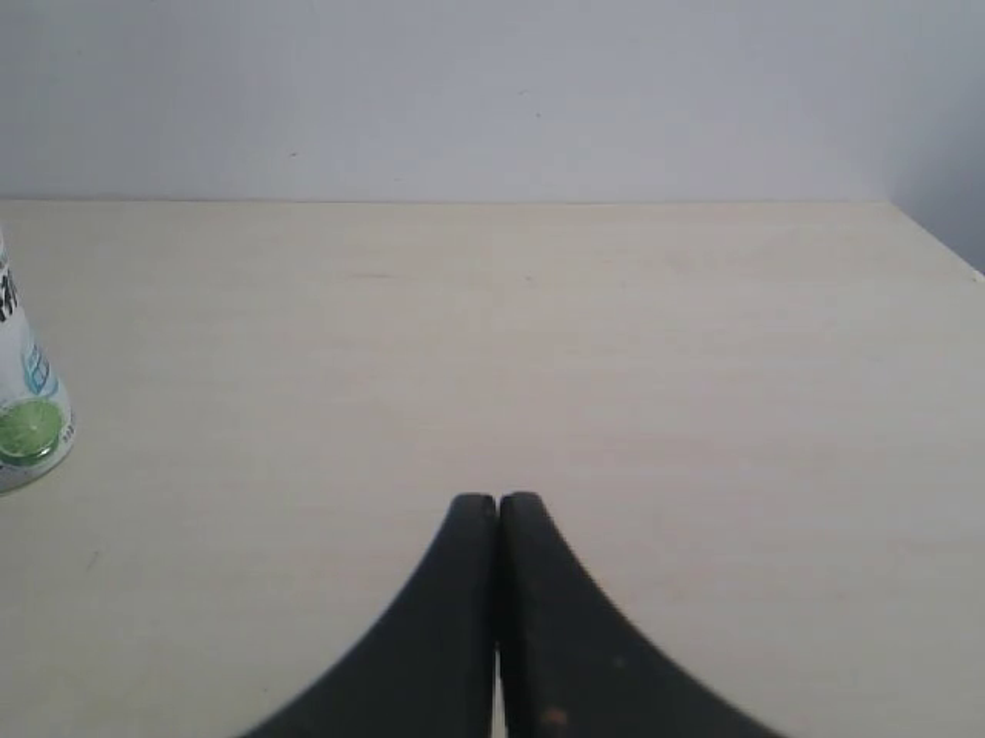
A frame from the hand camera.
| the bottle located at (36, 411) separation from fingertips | 31.7 cm |
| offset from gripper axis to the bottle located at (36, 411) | 21.0 cm left, then 8.2 cm down |
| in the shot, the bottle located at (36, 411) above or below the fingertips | above |
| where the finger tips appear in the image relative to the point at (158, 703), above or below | above |
